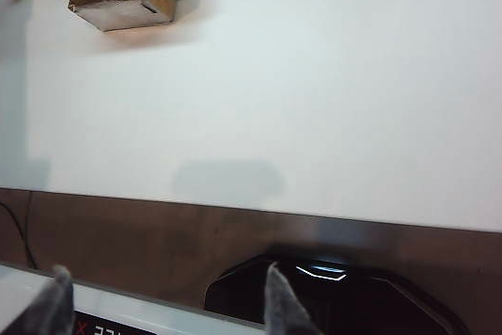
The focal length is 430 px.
Q: Distance from the jaw tips to the tissue pack at (x=148, y=6) along the approach axis in millimeters?
A: 330
Q: Should the jaws be shifted right to match up with the tissue pack at (x=148, y=6)?
A: no
